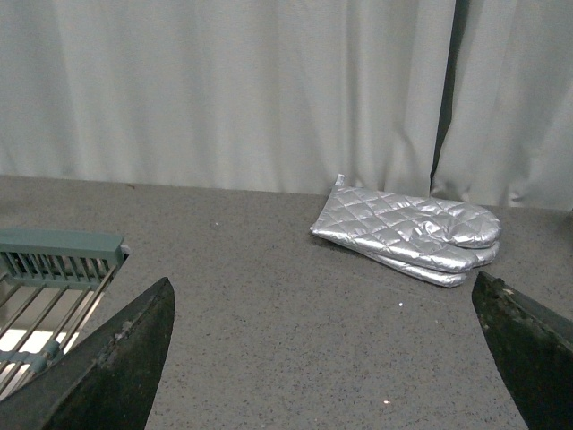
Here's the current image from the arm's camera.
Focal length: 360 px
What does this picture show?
A grey speckled surface with a silver quilted oven mitt and part of a green rack on it, in front of a pale curtain, with two dark gripper fingers at the lower edges.
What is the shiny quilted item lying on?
The grey speckled surface.
What's the range from the camera to the spot at pixel (186, 329)?
401 mm
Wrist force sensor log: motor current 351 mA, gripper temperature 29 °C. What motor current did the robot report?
The motor current was 351 mA.
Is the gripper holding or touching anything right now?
No, its fingers are open and nothing is between them.
